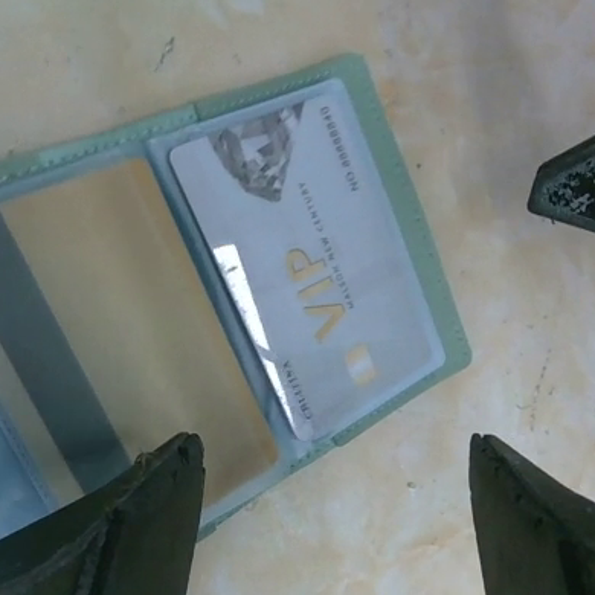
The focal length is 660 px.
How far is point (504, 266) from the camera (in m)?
0.239
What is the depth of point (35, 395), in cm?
14.7
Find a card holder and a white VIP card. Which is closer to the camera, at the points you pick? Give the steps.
Card holder: pixel (16, 304), depth ≈ 14.5 cm
White VIP card: pixel (281, 182), depth ≈ 18.2 cm
Comparison: 14.5 < 18.2
Answer: card holder
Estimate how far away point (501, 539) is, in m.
0.120
